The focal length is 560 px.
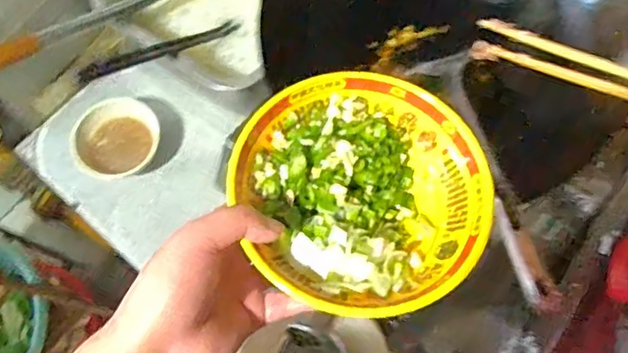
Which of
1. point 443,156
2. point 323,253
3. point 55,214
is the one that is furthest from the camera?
point 55,214

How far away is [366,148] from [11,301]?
0.804 m

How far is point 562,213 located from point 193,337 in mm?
553

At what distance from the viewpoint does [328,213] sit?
389mm

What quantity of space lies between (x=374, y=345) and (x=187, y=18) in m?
0.486

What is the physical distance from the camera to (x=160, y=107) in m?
0.774

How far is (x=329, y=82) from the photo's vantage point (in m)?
0.408

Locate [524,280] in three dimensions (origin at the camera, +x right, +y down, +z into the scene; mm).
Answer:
(179, 88, 478)

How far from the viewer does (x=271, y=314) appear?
14.88 inches

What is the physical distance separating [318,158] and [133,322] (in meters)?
0.161

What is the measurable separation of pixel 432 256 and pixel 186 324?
0.169 m

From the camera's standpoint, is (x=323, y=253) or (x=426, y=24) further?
(x=426, y=24)

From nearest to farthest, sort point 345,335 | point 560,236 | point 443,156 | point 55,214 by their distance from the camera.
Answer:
point 443,156, point 345,335, point 560,236, point 55,214

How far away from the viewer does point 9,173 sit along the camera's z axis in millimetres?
1361

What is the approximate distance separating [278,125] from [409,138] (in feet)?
0.325

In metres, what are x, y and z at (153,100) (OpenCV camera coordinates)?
(-0.220, -0.104, 0.773)

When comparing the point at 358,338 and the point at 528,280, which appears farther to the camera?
the point at 358,338

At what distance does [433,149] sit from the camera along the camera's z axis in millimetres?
413

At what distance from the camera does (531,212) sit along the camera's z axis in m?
0.726

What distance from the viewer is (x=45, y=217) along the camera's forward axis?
4.262ft

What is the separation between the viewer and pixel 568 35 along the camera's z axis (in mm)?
539

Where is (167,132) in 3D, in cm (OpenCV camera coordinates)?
(-20.4, -6.1, 78.4)

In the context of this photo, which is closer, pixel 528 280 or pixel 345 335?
pixel 528 280
